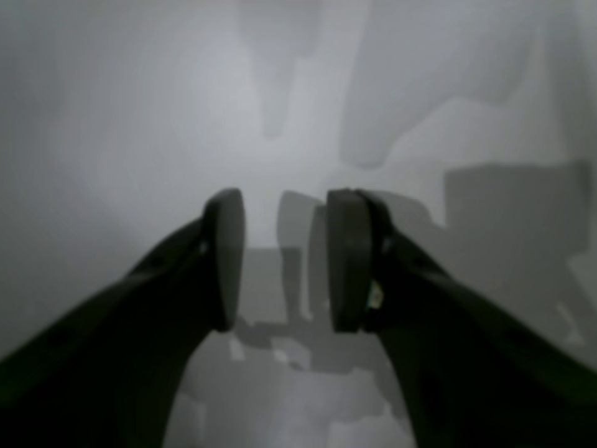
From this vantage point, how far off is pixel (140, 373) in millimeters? 69
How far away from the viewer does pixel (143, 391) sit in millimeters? 71
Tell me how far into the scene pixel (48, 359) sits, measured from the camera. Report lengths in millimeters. 53
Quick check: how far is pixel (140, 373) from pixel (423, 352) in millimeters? 62
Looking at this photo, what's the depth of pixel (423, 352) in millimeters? 77
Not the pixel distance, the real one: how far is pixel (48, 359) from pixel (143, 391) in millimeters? 24
